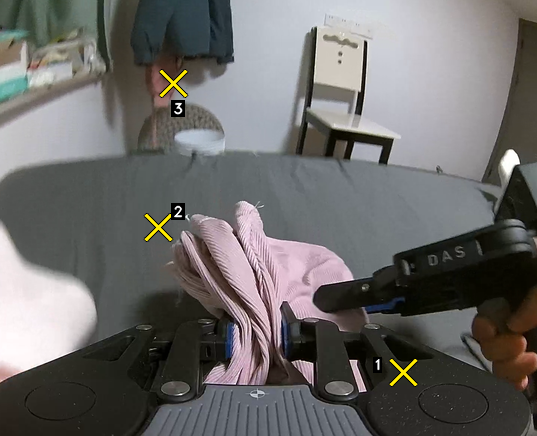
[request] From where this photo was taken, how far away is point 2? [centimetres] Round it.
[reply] 34cm
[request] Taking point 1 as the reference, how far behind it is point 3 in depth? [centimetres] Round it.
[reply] 109cm
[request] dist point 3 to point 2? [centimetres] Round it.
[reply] 107cm
